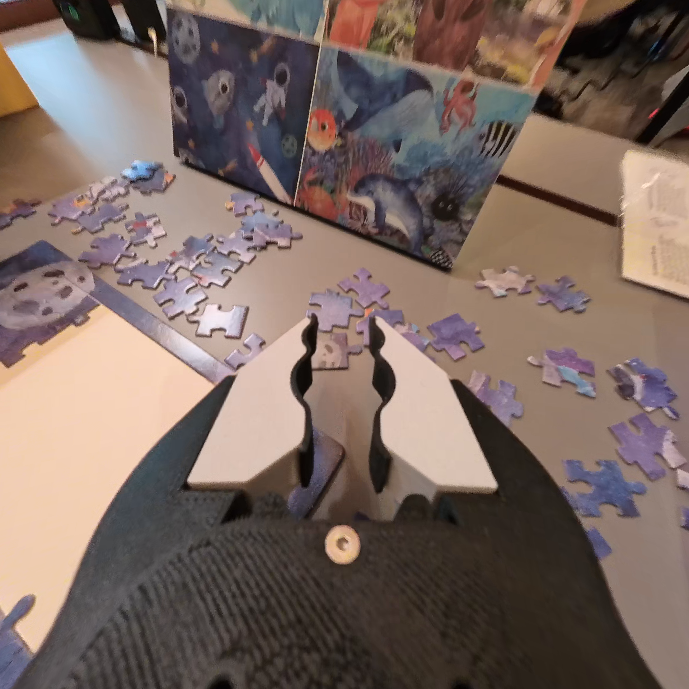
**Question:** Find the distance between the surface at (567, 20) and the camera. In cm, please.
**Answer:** About 15.4 cm

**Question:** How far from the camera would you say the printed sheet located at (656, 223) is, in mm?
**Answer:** About 269 mm

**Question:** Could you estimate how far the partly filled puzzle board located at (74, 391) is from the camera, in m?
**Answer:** About 0.177 m

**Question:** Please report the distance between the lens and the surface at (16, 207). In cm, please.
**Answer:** About 26.1 cm

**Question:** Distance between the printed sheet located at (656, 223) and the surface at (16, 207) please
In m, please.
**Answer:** About 0.586 m

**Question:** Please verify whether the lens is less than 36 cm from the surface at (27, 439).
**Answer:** Yes

